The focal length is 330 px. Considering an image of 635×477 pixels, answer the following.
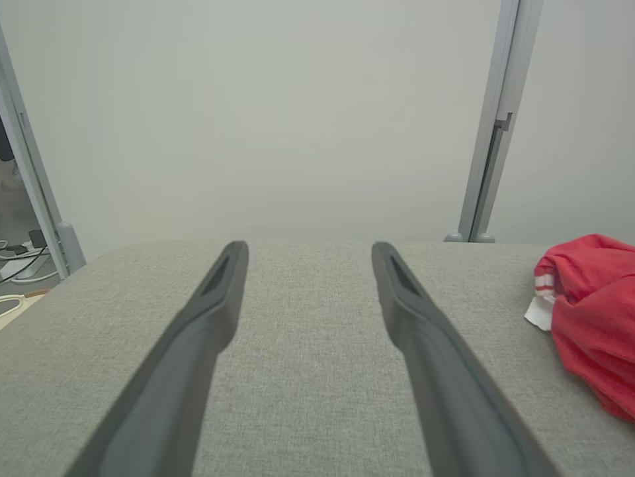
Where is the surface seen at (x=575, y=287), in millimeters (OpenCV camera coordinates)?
(198, 37, 243)

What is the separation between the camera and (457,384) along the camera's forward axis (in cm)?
6.2

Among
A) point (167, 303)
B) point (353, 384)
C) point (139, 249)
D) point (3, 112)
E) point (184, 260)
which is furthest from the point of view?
point (3, 112)

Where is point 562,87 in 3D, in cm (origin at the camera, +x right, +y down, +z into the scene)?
(45.6, -28.1, 57.7)

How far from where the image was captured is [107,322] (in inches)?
12.11

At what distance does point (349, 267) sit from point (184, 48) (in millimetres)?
538

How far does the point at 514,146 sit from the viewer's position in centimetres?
63.4

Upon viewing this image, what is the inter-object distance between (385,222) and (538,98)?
37.7 centimetres

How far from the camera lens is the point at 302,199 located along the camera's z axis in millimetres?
724

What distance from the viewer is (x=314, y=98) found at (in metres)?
0.624

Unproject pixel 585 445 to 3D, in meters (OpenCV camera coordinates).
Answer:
(0.163, 0.126, 0.190)

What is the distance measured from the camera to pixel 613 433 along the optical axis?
19.5 cm

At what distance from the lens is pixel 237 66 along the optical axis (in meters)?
0.609

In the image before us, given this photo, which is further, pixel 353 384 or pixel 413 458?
pixel 353 384

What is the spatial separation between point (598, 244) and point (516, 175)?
397 mm

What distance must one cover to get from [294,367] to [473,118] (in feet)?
1.935

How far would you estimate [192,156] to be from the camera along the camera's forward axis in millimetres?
700

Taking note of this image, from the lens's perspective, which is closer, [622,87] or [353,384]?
[353,384]

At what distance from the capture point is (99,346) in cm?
27.9

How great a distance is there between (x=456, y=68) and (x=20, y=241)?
153.5 centimetres

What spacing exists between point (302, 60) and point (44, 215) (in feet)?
2.631

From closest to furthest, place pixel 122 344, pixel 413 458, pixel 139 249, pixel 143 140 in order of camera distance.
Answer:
pixel 413 458
pixel 122 344
pixel 139 249
pixel 143 140

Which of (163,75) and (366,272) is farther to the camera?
(163,75)
